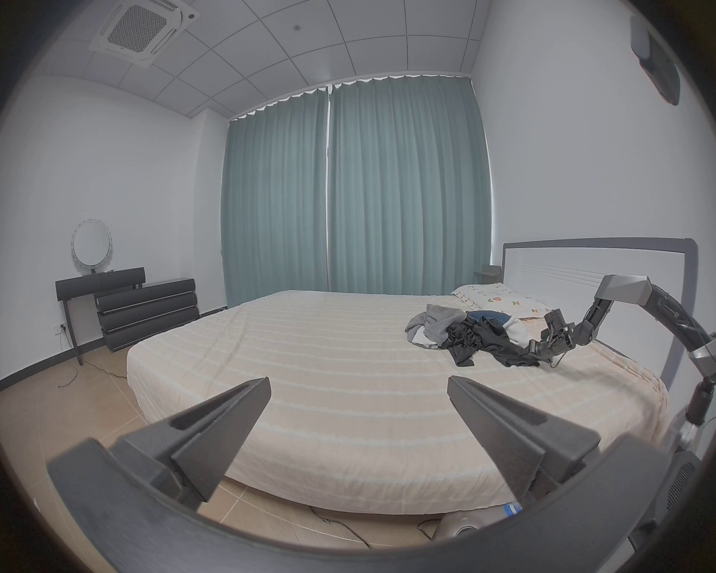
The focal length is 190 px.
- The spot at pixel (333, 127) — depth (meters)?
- 1.79 m
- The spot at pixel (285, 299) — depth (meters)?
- 1.45 m
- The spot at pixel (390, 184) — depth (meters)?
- 1.79 m
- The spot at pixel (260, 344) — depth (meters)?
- 0.70 m
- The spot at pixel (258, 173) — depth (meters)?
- 2.07 m
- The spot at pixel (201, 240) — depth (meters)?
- 2.05 m
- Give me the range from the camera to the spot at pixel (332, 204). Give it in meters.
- 1.95 m
